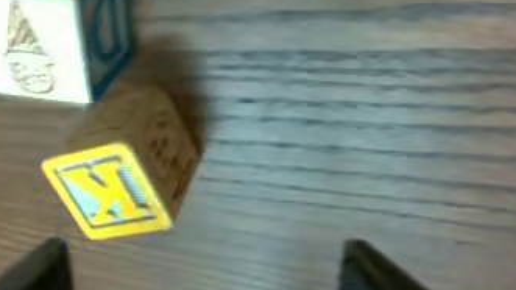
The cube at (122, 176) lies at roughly 13.2 cm from the camera.
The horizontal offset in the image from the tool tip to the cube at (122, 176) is 2.1 cm to the left.
